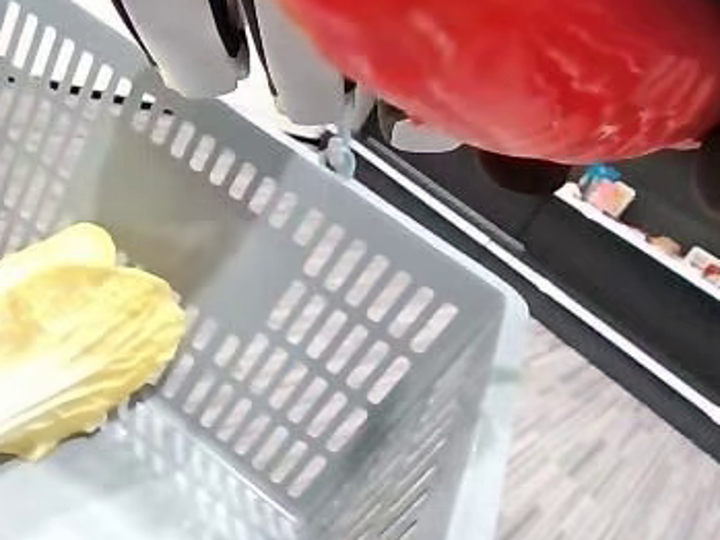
The distance from the camera to the spot at (159, 281) is 350 millimeters.
The depth at the spot at (555, 52) is 59 millimeters.
Looking through the camera, the spot at (42, 382) is about 319 millimeters away.
The image puts the spot at (312, 339) at a depth of 341 millimeters.
Between the spot at (500, 343) and the spot at (108, 110), the one closer to the camera is the spot at (500, 343).
The spot at (353, 411) is at a depth of 342 millimeters.
distance from the spot at (555, 52) to the spot at (353, 411) is roughly 300 millimeters
